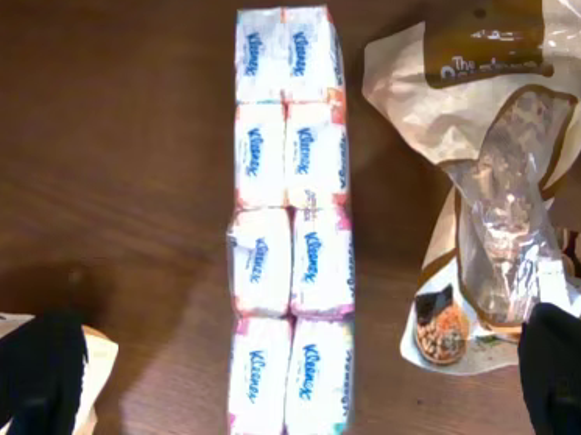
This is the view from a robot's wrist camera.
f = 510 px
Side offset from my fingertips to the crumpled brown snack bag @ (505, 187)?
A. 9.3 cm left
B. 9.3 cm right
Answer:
B
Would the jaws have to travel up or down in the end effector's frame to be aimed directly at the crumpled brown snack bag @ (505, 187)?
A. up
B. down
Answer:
B
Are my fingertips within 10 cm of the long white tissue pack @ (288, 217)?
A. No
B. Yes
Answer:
A
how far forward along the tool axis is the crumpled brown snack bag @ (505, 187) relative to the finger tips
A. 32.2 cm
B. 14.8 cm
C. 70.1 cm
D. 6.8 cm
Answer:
B
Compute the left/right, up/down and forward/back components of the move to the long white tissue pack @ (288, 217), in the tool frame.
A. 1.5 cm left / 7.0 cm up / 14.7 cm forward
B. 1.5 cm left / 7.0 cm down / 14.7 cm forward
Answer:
B
